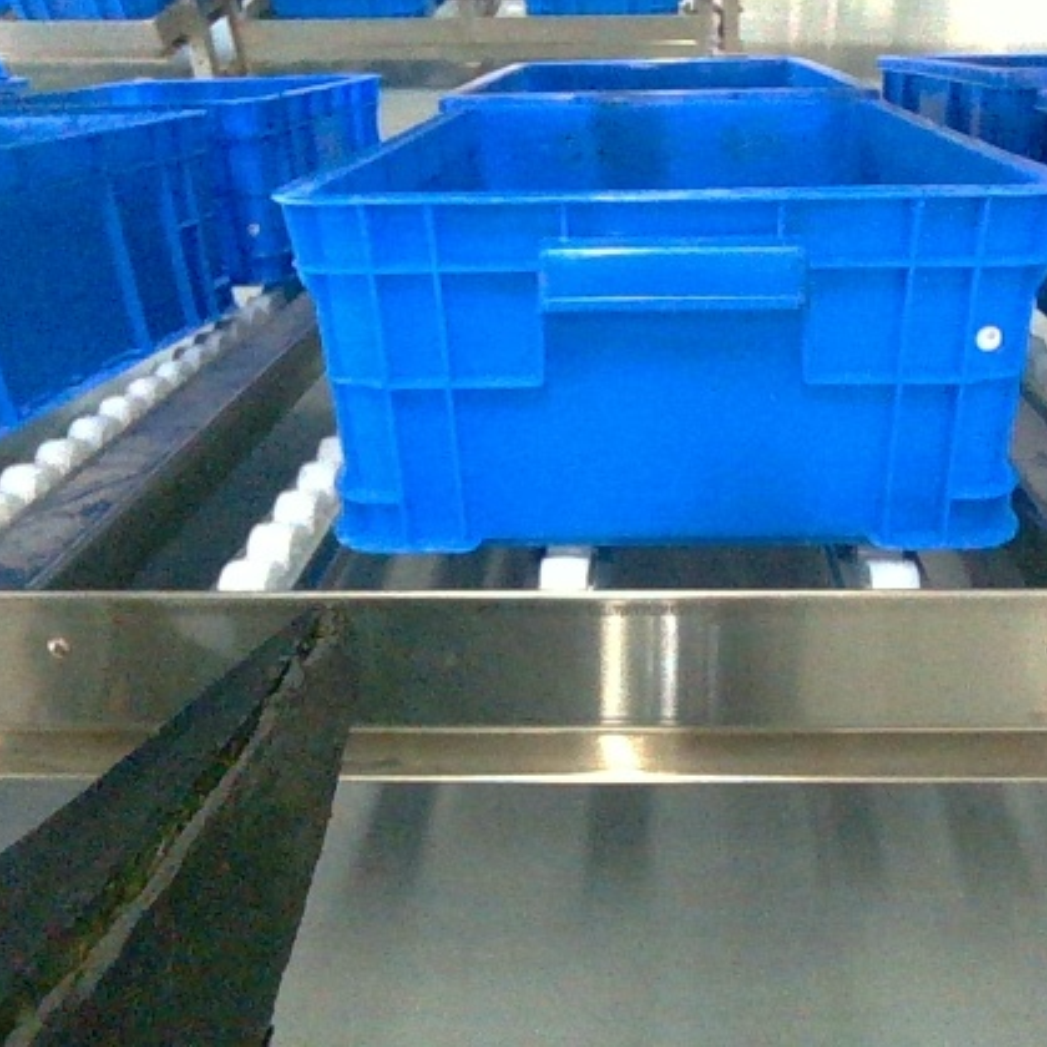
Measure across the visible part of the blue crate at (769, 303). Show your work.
Real size ≈ 29.4 cm
Endpoints: (316, 308), (1036, 301)
Apparent size = √((1036 - 316)² + (308 - 301)²) = 720 px
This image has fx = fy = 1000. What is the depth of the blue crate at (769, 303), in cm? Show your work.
Depth = focal length · real size / apparent size = 1000 · 29.4 / 720 = 40.8 cm
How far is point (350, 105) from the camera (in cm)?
106.0
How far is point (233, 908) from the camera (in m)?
0.077
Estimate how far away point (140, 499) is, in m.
0.483
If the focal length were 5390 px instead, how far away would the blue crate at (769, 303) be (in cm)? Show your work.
Depth = focal length · real size / apparent size = 5390 · 29.4 / 720 = 220.1 cm
